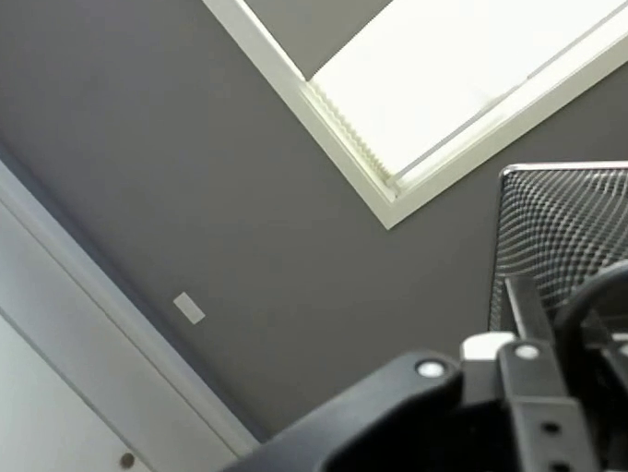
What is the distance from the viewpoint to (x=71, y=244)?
3.154 metres

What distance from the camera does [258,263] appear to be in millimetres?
2781

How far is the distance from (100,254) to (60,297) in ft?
0.820

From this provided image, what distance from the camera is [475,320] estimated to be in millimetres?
2365

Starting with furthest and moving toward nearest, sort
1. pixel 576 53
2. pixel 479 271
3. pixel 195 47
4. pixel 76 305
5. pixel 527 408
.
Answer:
pixel 76 305 → pixel 195 47 → pixel 479 271 → pixel 576 53 → pixel 527 408

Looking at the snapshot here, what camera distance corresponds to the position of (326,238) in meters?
2.546

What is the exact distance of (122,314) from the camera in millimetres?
3196

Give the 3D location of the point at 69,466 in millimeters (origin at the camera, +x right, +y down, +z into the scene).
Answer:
(-943, 908, 2821)

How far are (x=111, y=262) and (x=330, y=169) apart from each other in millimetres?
1297

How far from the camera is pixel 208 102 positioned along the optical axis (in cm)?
255.5

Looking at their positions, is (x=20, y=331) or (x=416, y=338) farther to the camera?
(x=20, y=331)

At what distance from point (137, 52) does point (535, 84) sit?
4.836 ft

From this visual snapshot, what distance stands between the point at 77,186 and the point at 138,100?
0.593 meters

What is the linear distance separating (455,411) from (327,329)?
104.39 inches

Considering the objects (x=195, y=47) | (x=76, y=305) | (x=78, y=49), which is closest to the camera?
(x=195, y=47)

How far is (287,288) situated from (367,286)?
1.219 feet

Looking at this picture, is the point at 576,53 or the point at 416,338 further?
the point at 416,338

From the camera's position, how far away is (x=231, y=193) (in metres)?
2.695

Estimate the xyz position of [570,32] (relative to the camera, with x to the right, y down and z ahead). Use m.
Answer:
(0.716, -0.571, 1.821)

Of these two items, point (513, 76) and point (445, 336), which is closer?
point (513, 76)

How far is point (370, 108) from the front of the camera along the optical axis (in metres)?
2.244

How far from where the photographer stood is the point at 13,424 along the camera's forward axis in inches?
108.95

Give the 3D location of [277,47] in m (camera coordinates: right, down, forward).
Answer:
(-0.115, -0.627, 2.317)
